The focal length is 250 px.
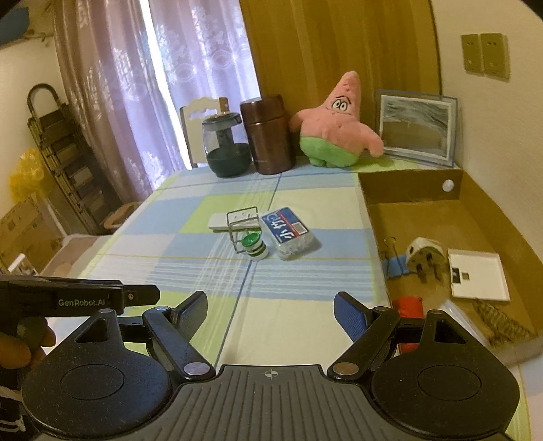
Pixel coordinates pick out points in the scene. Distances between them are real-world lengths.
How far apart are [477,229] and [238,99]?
4.845 ft

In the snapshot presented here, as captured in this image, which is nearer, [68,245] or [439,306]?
[439,306]

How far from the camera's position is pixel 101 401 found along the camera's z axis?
37 mm

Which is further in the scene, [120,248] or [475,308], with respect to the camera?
[120,248]

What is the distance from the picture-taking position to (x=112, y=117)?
149.9cm

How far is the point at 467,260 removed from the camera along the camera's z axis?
27.2cm

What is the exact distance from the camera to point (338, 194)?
489 millimetres

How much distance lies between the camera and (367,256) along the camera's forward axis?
337mm

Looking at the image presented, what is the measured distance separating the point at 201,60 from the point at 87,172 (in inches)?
55.89

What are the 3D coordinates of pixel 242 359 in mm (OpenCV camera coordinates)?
(-31, 136, 252)

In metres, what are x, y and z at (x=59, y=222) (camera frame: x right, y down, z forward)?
(-1.621, -0.096, 1.447)

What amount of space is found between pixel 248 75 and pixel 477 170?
1.34 meters

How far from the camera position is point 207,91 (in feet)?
4.45

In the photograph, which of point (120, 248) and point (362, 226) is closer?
point (362, 226)

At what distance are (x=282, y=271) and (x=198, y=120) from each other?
1.25 m

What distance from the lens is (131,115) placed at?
1487mm

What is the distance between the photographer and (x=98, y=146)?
169.5 centimetres

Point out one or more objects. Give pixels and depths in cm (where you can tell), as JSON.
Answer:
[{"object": "blue label", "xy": [287, 232], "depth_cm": 36.7}, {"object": "green-capped little jar", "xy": [253, 245], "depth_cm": 36.6}, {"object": "white card", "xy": [477, 276], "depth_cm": 24.6}, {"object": "cardboard box", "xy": [411, 186], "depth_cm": 39.4}, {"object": "blue binder clip", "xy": [395, 263], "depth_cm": 28.9}, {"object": "bent wire stand", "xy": [238, 228]}]
